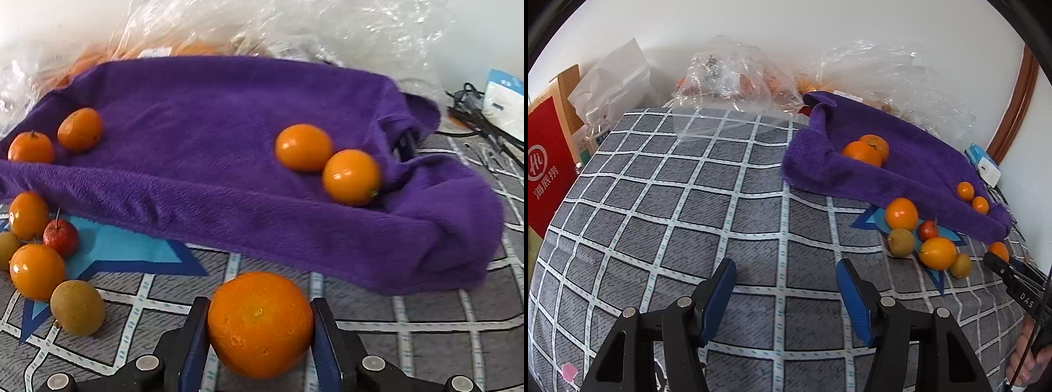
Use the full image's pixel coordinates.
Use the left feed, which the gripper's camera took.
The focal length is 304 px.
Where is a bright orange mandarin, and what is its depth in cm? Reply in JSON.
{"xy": [261, 325], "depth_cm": 9.6}
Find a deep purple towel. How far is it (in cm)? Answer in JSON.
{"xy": [205, 169], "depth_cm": 20.0}
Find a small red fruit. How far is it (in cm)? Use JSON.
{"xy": [61, 236], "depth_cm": 14.7}
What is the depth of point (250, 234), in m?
0.15
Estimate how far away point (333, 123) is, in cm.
24.3
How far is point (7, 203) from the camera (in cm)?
18.8
